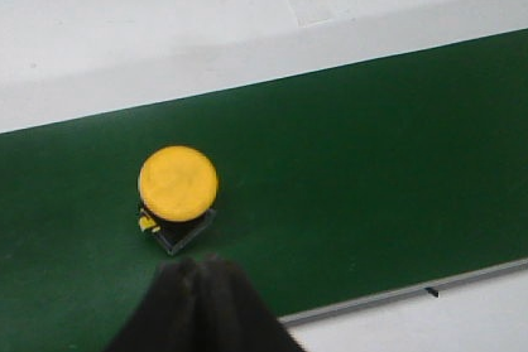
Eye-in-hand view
the yellow cap width, estimated: 3.8 centimeters
the yellow cap camera range: 29.1 centimeters
